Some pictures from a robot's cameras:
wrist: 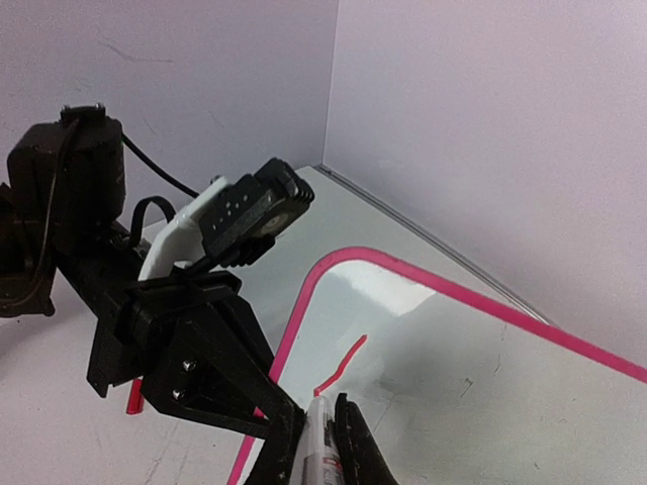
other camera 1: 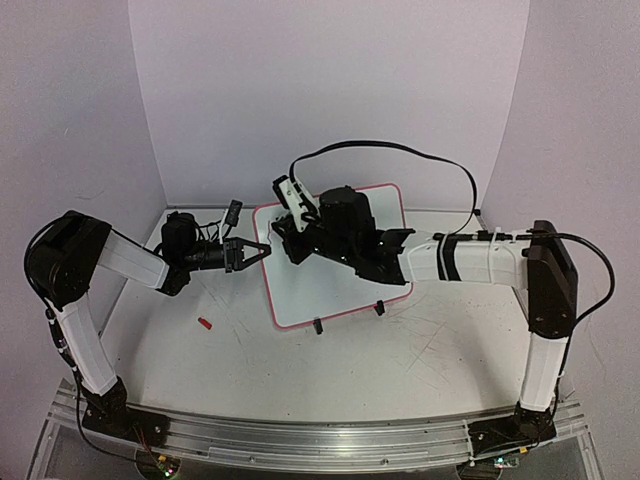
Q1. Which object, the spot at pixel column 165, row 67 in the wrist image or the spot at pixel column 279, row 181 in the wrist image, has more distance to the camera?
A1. the spot at pixel column 165, row 67 in the wrist image

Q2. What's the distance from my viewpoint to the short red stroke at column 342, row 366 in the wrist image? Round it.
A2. 0.15 metres

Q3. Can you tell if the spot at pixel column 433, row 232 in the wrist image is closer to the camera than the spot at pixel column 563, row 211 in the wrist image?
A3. nope

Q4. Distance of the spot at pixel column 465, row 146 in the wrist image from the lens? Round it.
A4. 0.48 metres

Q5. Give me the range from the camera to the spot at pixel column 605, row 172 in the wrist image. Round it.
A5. 0.33 metres

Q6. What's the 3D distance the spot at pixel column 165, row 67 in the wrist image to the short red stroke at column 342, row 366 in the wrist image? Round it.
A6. 0.47 metres

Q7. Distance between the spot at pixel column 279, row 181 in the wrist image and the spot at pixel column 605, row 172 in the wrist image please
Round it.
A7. 0.43 metres

